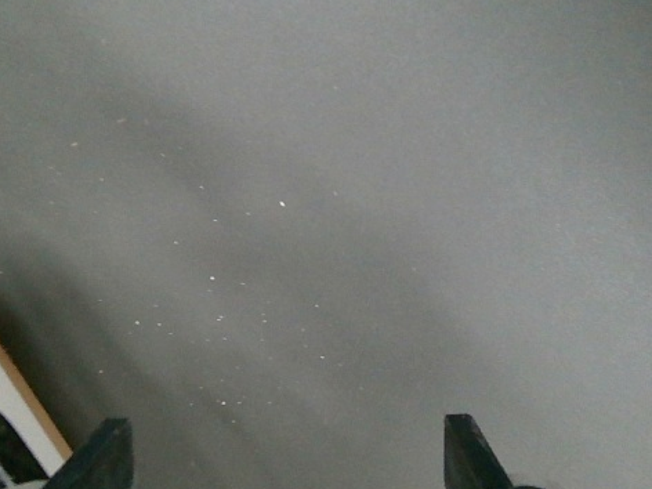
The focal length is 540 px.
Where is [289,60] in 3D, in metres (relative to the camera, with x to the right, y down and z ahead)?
(-0.019, -0.095, 0.276)

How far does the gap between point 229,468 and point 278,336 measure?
10.3cm

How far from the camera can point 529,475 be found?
35.5cm

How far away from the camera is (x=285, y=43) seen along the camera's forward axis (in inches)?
10.76

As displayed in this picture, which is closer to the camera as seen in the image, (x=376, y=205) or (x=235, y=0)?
(x=235, y=0)

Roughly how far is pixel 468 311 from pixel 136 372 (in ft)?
0.679

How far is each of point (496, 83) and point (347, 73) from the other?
0.078 m

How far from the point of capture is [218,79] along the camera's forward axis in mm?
279

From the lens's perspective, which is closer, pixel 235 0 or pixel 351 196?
pixel 235 0

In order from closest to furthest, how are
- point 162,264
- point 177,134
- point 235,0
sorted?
point 235,0
point 177,134
point 162,264

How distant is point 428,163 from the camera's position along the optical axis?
0.292 metres

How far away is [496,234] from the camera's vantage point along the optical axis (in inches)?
11.99

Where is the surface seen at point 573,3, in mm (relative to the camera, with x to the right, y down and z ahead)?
(125, -121, 268)

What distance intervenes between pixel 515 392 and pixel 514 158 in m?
0.148

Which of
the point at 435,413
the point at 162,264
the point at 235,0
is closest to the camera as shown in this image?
the point at 235,0

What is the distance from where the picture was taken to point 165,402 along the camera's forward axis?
33.6 cm

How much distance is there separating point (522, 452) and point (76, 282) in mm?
301

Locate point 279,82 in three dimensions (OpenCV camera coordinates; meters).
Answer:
(-0.024, -0.084, 0.279)

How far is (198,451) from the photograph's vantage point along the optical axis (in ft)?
1.141

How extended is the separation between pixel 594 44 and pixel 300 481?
1.032 ft

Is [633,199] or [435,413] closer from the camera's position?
[633,199]

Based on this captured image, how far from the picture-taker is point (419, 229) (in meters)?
0.304

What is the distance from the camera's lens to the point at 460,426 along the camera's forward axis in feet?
0.460
